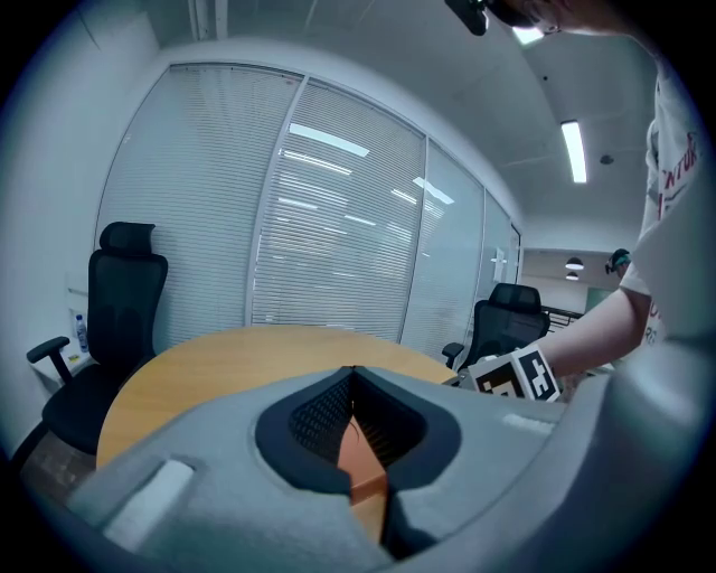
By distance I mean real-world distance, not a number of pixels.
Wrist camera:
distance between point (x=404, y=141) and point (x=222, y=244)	157.9 cm
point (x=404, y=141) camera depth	117.4 cm
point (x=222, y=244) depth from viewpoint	74.9 cm
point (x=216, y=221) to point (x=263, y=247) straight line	30.5 cm
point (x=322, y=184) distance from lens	93.6 cm
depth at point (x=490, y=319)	104.6 cm
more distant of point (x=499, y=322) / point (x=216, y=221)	Point (x=499, y=322)
